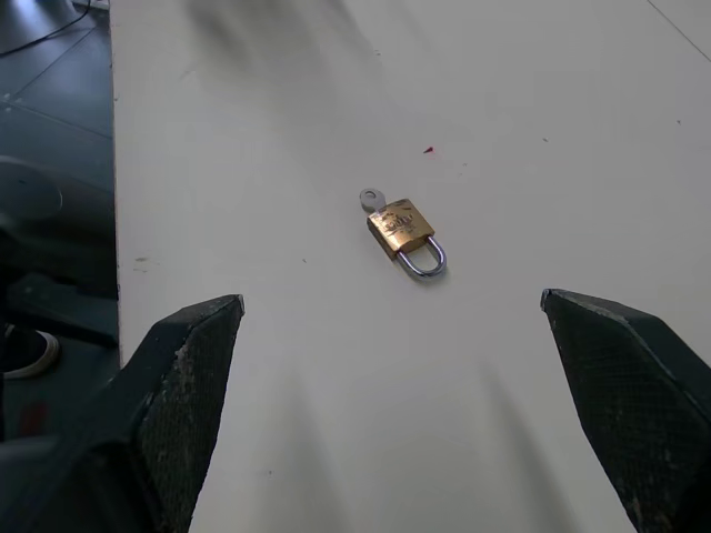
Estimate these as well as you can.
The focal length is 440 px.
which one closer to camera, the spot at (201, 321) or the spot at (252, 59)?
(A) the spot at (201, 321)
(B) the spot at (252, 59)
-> A
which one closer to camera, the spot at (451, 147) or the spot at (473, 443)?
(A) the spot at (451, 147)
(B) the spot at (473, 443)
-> B
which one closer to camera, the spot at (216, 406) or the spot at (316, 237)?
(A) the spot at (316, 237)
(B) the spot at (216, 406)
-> B
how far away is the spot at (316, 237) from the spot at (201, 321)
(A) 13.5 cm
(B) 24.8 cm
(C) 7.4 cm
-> A
